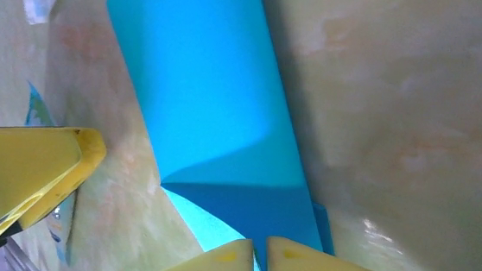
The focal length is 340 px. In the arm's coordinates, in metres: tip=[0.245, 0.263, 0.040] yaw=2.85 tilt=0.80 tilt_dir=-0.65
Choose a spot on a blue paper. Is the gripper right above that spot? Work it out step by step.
Blue paper: pixel (186, 10)
Spot straight below the gripper: (310, 221)
Offset right in the image ~ -0.055 m
Offset up in the image ~ 0.072 m
Image right, in the arm's axes = (cos(yaw), sin(yaw)) = (cos(2.85), sin(2.85)) = (-0.958, 0.287)
Image up, in the arm's axes = (-sin(yaw), cos(yaw)) = (-0.287, -0.958)
Move = offset right * image right + offset up * image up = -0.055 * (-0.958, 0.287) + 0.072 * (-0.287, -0.958) = (0.032, -0.085) m
Target = tip + move = (0.245, 0.263) + (0.032, -0.085) = (0.277, 0.178) m
Distance to move = sqrt(0.032**2 + (-0.085)**2) = 0.091 m
Lined up (within 0.02 m)? 0.091 >= 0.02, so no
